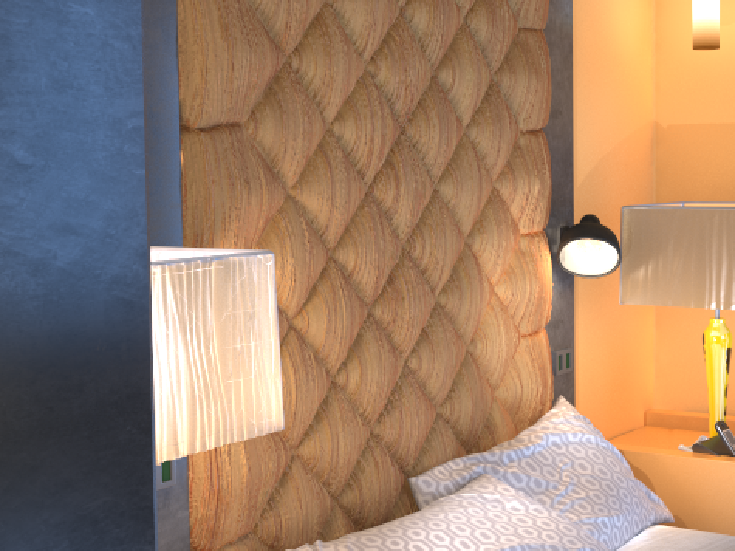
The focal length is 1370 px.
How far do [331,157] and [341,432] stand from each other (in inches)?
25.2

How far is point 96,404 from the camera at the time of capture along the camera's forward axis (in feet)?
3.49

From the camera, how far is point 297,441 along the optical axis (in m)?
3.12

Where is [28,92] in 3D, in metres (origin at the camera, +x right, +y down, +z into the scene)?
(-0.24, -0.13, 1.00)

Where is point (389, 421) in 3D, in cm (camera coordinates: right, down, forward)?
(5, 36, 339)

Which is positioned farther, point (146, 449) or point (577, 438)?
point (577, 438)

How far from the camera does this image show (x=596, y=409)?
176 inches

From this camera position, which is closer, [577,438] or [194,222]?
[194,222]

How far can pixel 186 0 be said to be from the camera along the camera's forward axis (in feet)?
9.18

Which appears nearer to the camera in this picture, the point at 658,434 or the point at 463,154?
the point at 463,154

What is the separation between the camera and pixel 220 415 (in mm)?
2161

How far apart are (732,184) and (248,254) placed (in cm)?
281

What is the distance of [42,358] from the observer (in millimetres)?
1021

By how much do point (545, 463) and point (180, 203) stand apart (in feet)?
4.50

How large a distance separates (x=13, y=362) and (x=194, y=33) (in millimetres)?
1887

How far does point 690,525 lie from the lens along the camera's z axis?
404cm

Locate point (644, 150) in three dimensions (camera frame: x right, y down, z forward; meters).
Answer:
(0.96, -0.43, 4.71)

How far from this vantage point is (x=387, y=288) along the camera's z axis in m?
3.38

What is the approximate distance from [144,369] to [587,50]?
11.3 feet

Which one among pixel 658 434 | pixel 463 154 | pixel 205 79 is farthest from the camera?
pixel 658 434

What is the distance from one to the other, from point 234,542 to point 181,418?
3.11ft

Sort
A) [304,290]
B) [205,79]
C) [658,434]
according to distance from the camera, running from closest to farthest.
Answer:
1. [205,79]
2. [304,290]
3. [658,434]

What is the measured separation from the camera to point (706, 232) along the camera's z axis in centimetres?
395
